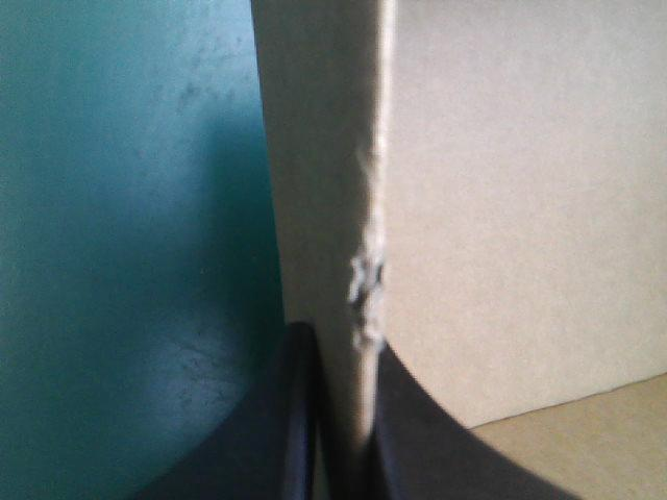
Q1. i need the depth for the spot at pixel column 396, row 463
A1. Around 65mm.

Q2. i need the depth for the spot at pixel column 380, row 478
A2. Around 64mm.

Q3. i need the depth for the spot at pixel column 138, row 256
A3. Around 232mm.

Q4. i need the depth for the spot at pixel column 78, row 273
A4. Around 224mm.

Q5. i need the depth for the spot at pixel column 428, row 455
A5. Around 67mm.

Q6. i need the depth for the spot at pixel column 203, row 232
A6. Around 240mm.

